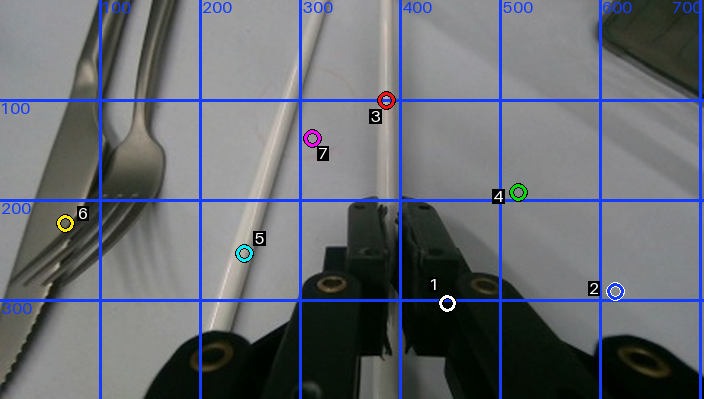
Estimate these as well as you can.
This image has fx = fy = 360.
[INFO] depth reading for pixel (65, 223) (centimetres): 12.5
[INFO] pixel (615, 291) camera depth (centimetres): 10.3
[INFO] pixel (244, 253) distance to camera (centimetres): 11.8
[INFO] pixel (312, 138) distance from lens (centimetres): 12.9
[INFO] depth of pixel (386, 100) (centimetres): 13.0
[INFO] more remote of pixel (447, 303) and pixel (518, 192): pixel (518, 192)
